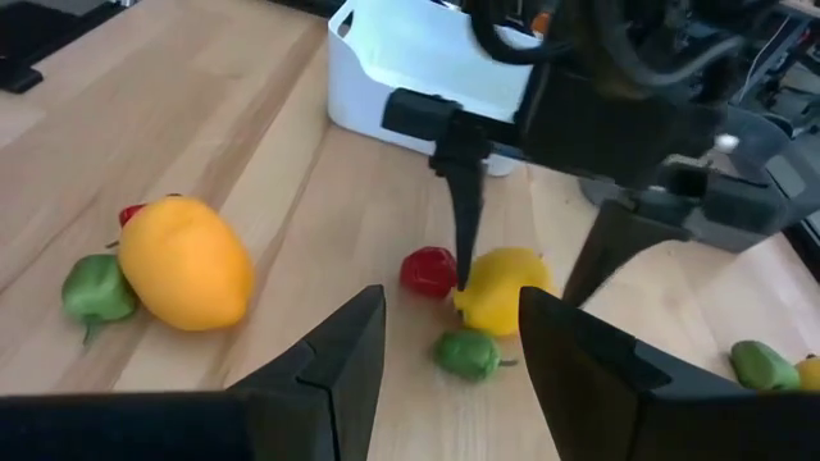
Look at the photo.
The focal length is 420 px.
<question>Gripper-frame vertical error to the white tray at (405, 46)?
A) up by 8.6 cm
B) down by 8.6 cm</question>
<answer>A</answer>
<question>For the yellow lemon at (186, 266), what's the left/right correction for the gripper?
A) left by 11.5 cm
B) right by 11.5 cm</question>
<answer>A</answer>
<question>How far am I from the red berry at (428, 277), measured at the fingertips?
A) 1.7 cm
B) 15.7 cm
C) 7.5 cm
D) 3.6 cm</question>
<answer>B</answer>
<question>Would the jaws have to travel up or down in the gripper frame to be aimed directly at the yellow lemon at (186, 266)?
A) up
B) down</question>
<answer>B</answer>
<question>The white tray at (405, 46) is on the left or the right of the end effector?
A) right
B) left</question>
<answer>B</answer>
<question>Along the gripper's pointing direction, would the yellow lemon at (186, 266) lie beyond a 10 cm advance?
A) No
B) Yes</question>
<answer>A</answer>
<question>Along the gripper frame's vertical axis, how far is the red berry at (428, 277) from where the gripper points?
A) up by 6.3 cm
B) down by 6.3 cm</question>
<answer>B</answer>
